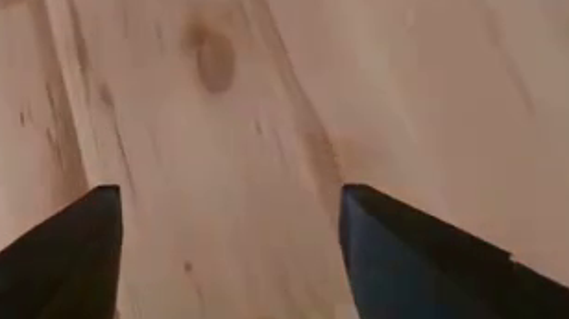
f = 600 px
depth at the spot at pixel (x=279, y=174) (centimetres)	24
depth at the spot at pixel (x=254, y=153) (centimetres)	24
depth at the spot at pixel (x=407, y=262) (centimetres)	9
